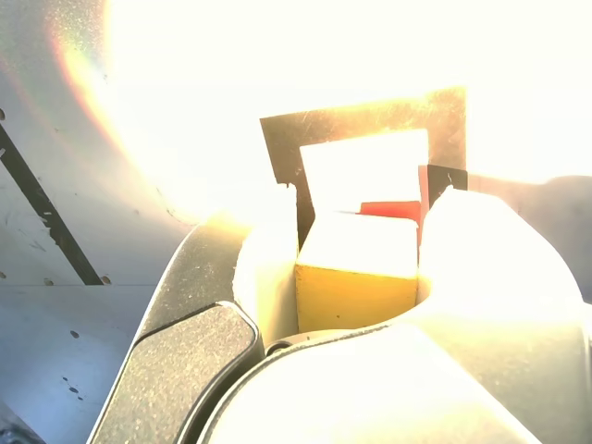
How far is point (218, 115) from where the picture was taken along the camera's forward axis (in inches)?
7.38

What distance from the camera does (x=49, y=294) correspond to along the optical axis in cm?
31.8

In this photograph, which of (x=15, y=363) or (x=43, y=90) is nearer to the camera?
(x=43, y=90)

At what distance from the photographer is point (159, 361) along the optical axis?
66mm

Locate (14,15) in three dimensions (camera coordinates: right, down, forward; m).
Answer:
(-0.145, -0.108, 0.186)

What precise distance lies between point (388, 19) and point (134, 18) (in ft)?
0.39

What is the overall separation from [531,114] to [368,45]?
0.07 m

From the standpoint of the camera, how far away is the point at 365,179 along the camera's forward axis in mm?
187

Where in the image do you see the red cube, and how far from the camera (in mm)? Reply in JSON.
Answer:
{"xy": [389, 210], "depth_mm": 192}

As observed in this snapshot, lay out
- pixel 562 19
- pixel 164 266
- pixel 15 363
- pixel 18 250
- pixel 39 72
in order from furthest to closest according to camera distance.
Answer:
pixel 15 363 > pixel 18 250 > pixel 164 266 > pixel 39 72 > pixel 562 19

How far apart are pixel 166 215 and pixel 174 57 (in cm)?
9.8

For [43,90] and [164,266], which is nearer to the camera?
[43,90]

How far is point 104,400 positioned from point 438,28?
470 millimetres

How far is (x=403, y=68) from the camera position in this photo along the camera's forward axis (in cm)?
15.5

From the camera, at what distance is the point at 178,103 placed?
189mm

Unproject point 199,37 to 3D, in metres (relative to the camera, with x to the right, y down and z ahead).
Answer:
(-0.044, -0.087, 0.169)

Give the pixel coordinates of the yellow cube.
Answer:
[356,277]

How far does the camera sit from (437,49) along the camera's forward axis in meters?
0.15

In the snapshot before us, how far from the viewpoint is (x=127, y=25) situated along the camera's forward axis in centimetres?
17.4
